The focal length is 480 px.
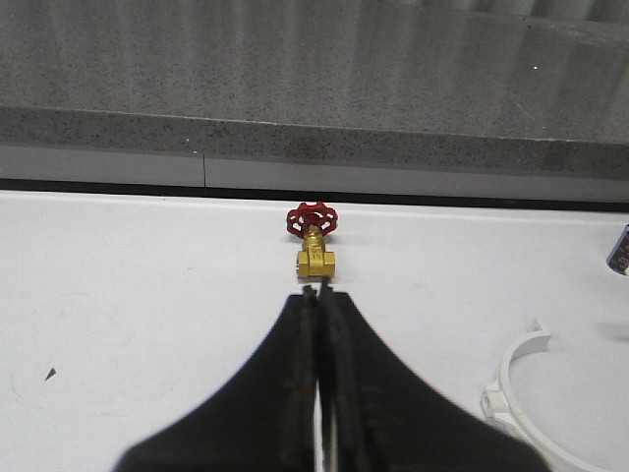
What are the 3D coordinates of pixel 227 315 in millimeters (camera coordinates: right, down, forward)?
(-74, 85, 408)

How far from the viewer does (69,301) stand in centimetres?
40.5

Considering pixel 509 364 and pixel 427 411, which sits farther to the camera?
pixel 509 364

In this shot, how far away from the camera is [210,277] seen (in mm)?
443

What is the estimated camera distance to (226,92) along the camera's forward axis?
544 millimetres

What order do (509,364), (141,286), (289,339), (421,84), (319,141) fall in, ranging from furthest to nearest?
(421,84) > (319,141) > (141,286) > (509,364) > (289,339)

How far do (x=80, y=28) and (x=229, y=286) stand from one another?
1.593 feet

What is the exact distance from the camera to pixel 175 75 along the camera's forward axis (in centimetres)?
57.2

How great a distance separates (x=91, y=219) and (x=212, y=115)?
163 millimetres

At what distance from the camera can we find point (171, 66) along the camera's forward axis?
595mm

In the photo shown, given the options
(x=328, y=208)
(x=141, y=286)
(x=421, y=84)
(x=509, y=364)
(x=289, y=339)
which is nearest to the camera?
(x=289, y=339)

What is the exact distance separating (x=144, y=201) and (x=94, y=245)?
83 mm

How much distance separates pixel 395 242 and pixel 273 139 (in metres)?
0.168

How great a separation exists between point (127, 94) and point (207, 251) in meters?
0.192

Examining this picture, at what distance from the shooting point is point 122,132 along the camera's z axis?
1.600 feet

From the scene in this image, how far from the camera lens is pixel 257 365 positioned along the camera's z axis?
0.084 m

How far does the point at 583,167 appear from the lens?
54.3cm

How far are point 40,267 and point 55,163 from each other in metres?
0.135

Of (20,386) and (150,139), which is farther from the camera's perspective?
(150,139)

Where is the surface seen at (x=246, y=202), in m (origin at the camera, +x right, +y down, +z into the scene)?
(-0.079, -0.014, 0.547)

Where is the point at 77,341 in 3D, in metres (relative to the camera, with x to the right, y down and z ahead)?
(-0.183, 0.098, 0.373)

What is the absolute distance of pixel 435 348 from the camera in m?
0.399

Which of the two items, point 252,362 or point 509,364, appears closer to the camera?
point 252,362
